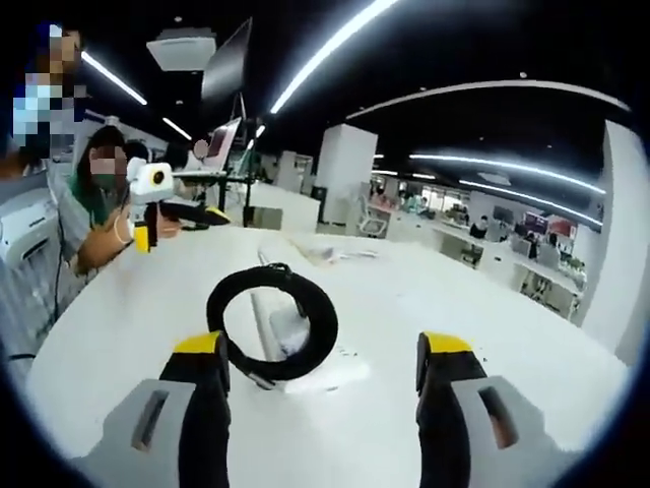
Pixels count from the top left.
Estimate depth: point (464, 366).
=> 6.6 centimetres
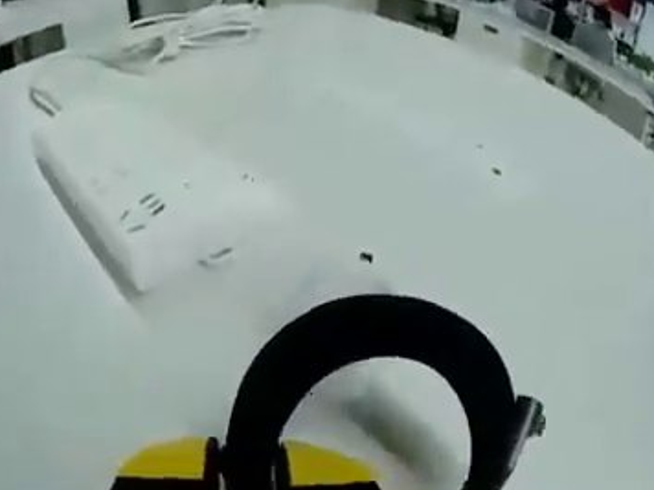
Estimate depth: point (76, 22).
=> 148.5 centimetres
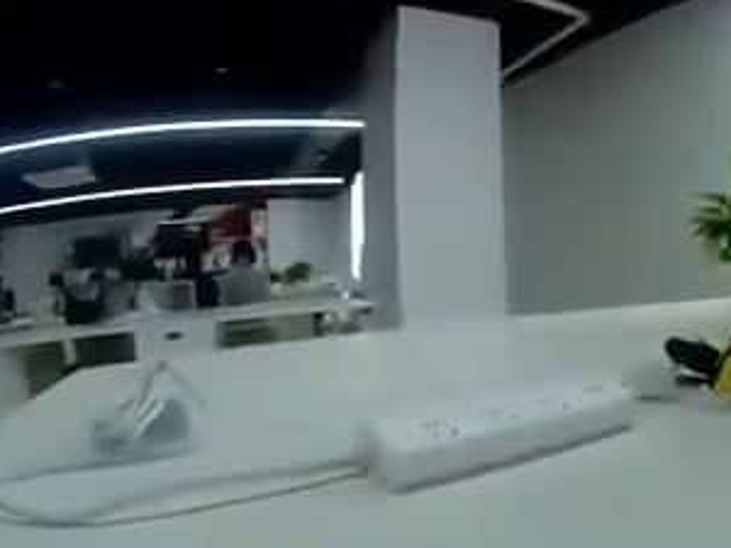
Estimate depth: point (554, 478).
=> 27.7 centimetres
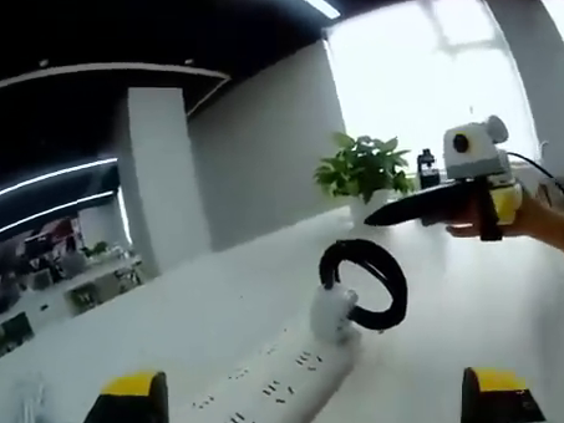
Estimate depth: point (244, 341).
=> 31.9 centimetres
